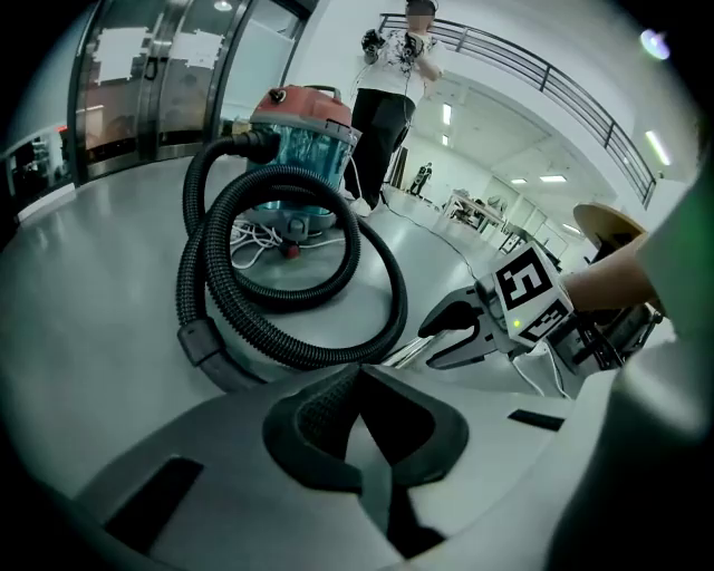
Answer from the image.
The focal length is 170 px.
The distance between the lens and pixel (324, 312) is 365 mm.
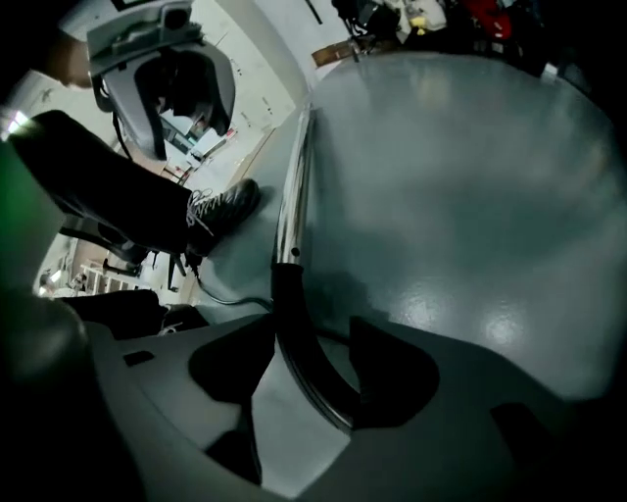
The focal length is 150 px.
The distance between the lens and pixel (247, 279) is 253 mm.
